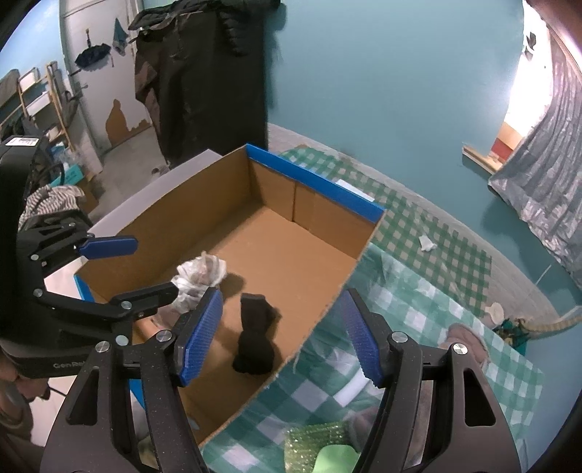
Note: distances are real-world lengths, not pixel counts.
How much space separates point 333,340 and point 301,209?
0.632ft

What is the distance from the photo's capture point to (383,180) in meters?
0.935

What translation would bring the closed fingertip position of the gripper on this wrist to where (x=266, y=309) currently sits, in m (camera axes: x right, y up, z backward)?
(-0.018, -0.049, -0.121)

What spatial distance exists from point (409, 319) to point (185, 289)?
297 mm

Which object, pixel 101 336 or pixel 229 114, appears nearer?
pixel 101 336

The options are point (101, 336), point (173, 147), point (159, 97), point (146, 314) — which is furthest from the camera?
point (173, 147)

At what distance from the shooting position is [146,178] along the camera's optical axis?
1587 mm

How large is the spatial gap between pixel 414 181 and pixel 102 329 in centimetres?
105.3

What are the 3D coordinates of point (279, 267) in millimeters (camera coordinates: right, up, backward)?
(-3, -46, -318)

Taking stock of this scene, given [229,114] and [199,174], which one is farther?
[229,114]

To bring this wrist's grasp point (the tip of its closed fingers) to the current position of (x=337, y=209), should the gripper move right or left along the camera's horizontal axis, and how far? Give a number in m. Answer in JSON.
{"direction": "right", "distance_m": 0.071}

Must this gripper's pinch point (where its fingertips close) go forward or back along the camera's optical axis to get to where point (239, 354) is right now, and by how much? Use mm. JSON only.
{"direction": "forward", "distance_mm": 78}

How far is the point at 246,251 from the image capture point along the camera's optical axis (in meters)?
0.334

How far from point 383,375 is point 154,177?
75.98 inches

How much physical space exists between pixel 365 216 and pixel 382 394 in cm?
22.8

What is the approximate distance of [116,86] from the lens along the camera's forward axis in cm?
159.6

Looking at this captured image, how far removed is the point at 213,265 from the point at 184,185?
11.1cm

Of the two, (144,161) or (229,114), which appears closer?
(229,114)

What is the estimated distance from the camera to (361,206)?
25.4cm

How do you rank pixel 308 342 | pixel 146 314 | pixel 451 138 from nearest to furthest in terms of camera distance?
pixel 146 314 → pixel 308 342 → pixel 451 138

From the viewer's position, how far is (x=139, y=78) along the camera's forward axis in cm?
93.7

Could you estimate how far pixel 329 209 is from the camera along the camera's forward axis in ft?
0.967

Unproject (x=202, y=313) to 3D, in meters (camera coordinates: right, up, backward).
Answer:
(-0.036, -0.035, -0.092)

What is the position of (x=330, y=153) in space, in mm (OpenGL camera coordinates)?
(247, 416, -1069)

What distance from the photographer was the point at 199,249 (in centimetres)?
33.4

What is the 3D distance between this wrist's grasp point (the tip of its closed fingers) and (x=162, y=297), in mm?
86

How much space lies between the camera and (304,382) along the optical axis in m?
0.222
